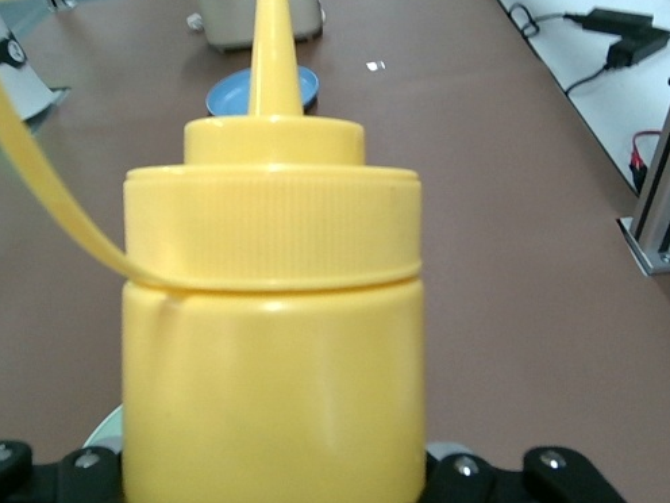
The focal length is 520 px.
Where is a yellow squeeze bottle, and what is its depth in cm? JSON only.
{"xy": [273, 423], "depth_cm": 7.9}
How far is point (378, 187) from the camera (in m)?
0.09
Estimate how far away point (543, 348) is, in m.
0.50
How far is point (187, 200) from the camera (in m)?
0.08
